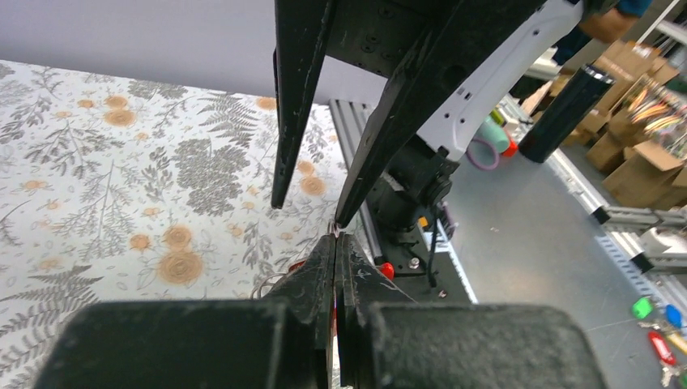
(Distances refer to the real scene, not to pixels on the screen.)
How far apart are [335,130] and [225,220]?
29.1 cm

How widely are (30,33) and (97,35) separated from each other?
3.52 inches

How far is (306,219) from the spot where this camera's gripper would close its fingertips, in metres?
0.339

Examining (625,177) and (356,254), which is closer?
(356,254)

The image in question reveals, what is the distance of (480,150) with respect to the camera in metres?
0.747

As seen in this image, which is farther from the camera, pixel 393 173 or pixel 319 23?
pixel 393 173

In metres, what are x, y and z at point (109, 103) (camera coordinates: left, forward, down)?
(0.362, 0.530, -0.146)

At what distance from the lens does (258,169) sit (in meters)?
0.522

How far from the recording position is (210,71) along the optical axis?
632 millimetres

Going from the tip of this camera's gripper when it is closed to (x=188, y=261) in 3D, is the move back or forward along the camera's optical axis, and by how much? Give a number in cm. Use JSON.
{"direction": "forward", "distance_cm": 24.2}

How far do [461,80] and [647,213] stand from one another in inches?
33.36

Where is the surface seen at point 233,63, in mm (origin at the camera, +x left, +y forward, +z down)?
(203, 631, -245)

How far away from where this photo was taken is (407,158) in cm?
41.9

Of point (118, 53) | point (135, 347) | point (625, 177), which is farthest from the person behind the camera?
point (625, 177)

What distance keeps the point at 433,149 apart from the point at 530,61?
13.6 centimetres

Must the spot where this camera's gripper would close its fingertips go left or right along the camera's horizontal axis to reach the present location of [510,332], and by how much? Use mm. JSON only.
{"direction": "right", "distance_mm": 17}

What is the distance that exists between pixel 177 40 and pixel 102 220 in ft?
1.134

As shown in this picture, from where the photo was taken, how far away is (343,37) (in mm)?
152

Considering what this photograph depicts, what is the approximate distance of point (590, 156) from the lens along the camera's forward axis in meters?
2.809

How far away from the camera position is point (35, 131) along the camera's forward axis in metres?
0.454

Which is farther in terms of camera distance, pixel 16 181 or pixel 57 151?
pixel 57 151

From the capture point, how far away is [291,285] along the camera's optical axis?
87 millimetres

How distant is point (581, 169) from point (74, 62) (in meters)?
3.085

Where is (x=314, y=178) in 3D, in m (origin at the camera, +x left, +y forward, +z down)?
(0.047, 0.544, -0.030)

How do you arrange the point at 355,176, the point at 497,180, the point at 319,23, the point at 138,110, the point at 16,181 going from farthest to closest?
the point at 497,180, the point at 138,110, the point at 16,181, the point at 355,176, the point at 319,23

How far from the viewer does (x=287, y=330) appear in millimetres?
37

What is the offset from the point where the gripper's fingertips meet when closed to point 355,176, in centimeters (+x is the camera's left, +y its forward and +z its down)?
(-0.6, -0.7, -2.8)
